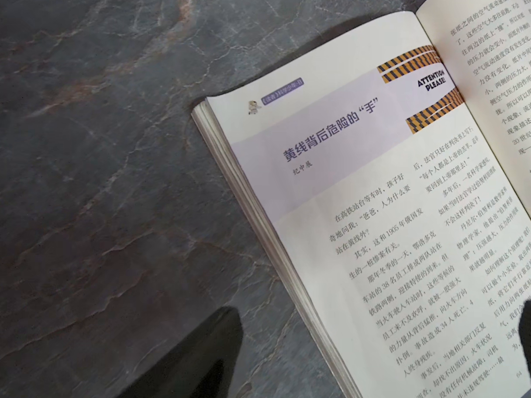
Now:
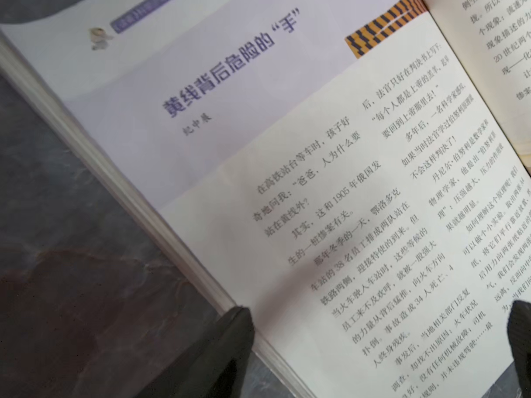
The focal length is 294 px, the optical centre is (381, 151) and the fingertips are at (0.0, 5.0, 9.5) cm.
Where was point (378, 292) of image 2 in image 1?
[412, 313]
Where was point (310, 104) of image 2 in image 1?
[378, 162]
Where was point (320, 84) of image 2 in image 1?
[386, 149]
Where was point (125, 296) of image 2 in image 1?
[238, 282]
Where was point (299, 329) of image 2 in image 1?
[351, 331]
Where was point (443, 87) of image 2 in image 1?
[473, 159]
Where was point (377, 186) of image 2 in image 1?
[419, 227]
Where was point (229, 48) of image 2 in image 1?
[330, 120]
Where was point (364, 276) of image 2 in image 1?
[403, 297]
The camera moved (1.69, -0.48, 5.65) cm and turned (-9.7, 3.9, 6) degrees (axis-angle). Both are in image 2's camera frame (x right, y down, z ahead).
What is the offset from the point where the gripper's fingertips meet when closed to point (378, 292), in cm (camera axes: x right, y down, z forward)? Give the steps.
In image 1: (412, 313)
Lens distortion: small, but non-square pixels can throw off triangulation
Depth by eye ~ 15.4 cm
Right of the camera ~ -0.2 cm
Down from the camera ~ 7.0 cm
From the fingertips = (right, down, depth) - fingertips = (-0.2, 7.0, 15.4) - (0.0, 5.0, 9.5) = (-0.2, 2.0, 5.9) cm
Between the fingers? no
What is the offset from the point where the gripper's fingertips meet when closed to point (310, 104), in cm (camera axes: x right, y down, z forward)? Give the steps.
In image 1: (378, 162)
Lens distortion: small
Corrected for the turn = (378, 162) rotated by (9.7, -3.9, -6) degrees = (356, 113)
Parallax in x = 356 - 310 = 46 px
Pixels from centre = 356 - 381 = -25 px
Depth = (focal length * move right - pixels from centre * move ahead) / parallax = (294 * 1.69 - (-25) * 5.65) / 46 = (496.86 - (-141.25)) / 46 = 638.11 / 46 = 13.9 cm
Right of the camera = (x - centre x) * depth / focal length = (310 - 381) * 13.9 / 294 = -3.4 cm
Down from the camera = (y - centre y) * depth / focal length = (104 - 151) * 13.9 / 294 = -2.2 cm
From the fingertips = (right, down, depth) - fingertips = (-3.4, -2.2, 13.9) - (0.0, 5.0, 9.5) = (-3.4, -7.2, 4.4) cm
Between the fingers? no
